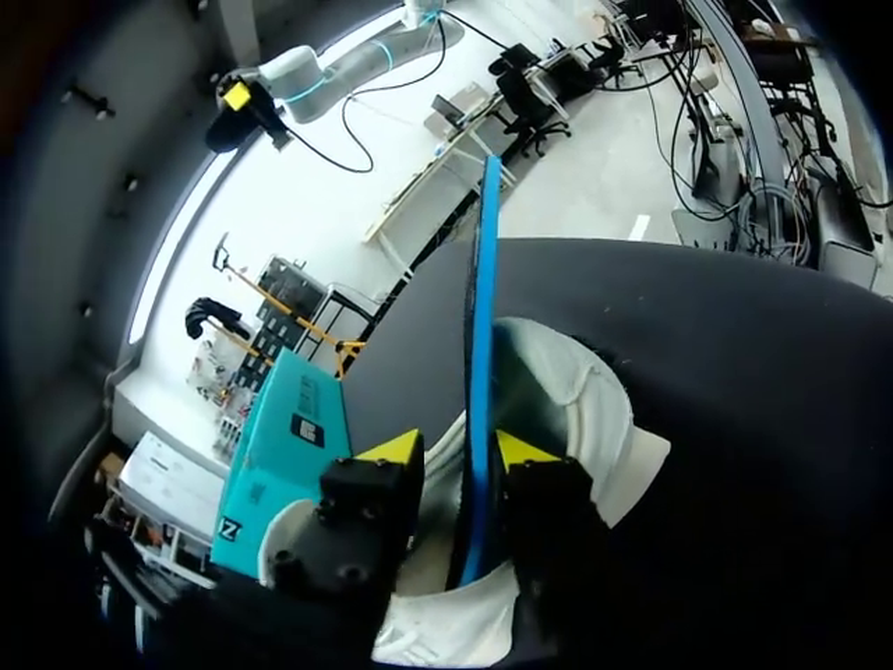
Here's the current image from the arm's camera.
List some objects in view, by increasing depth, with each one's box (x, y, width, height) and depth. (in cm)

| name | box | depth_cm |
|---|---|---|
| teal cardboard box | [211, 350, 139, 228] | 36.2 |
| laptop | [431, 95, 34, 35] | 228.4 |
| black office chair | [490, 60, 82, 98] | 250.2 |

